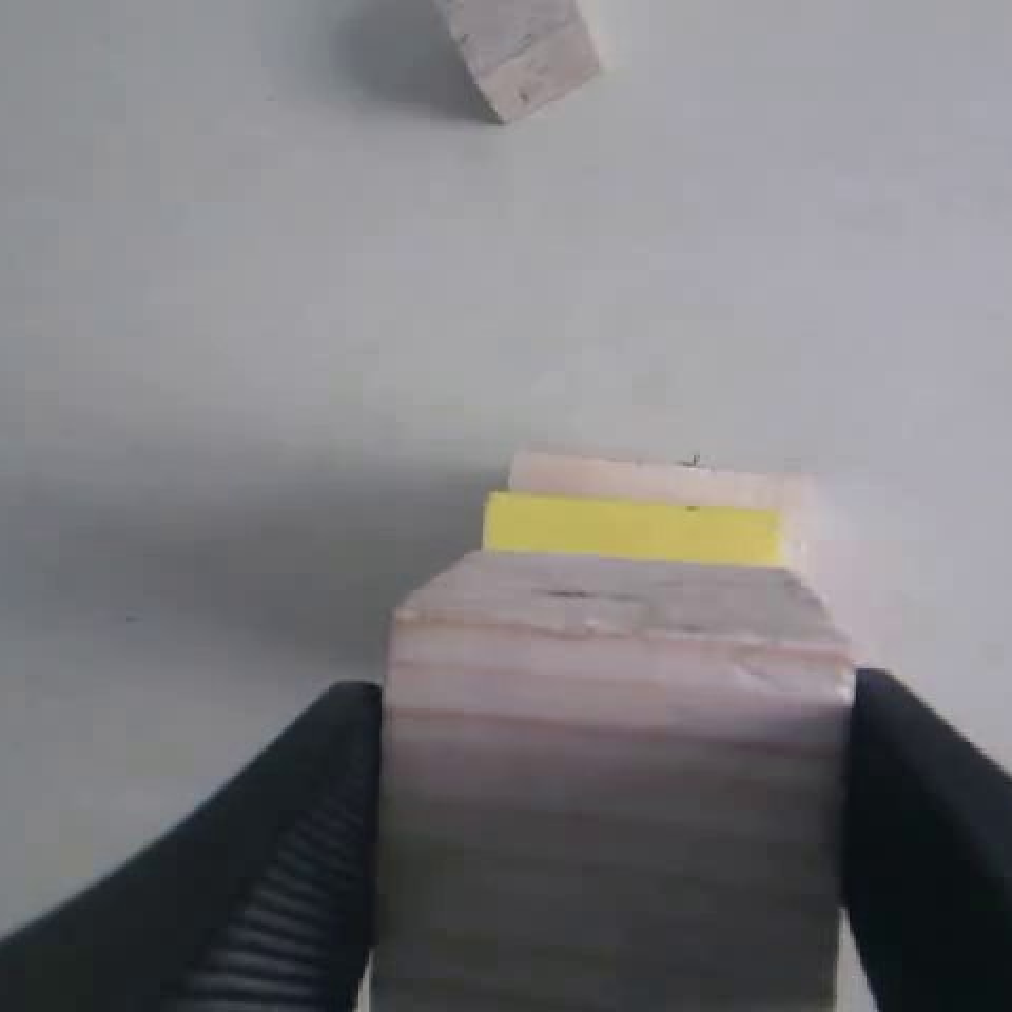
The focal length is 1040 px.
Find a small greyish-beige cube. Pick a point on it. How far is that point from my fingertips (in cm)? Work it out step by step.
Where the fingertips would meet: pixel (608, 758), depth ≈ 12.0 cm
Small greyish-beige cube: pixel (614, 732), depth ≈ 11.6 cm
Forward = object depth − fingertip depth = 11.6 − 12.0 = -0.4 cm
Right of the fingertips ≈ 0.1 cm
Down from the fingertips ≈ -0.4 cm
Straight-line distance = √(forward² + right² + down²) = √((-0.4)² + 0.1² + (-0.4)²) = 0.6 cm
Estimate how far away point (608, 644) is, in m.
0.116
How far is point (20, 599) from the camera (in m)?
0.383
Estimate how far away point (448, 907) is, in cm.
11.8
